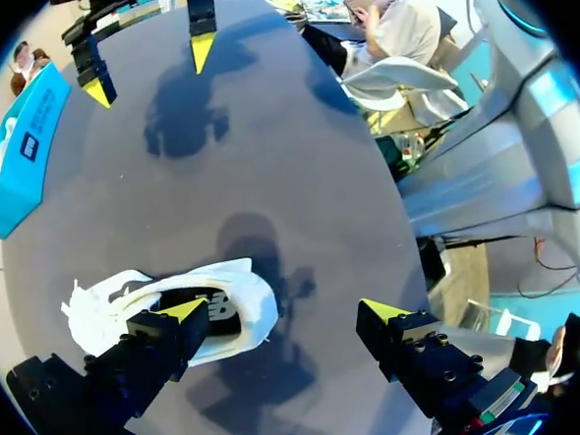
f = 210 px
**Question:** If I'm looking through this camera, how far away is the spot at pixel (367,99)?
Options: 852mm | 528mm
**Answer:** 852mm

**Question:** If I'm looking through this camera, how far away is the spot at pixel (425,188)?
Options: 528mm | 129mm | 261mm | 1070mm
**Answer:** 528mm

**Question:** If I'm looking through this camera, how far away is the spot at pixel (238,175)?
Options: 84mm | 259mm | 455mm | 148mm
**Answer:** 259mm

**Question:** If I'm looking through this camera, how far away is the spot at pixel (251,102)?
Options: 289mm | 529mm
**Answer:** 289mm

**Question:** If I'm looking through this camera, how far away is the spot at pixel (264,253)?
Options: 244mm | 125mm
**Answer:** 244mm

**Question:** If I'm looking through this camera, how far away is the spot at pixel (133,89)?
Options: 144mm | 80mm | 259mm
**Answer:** 259mm

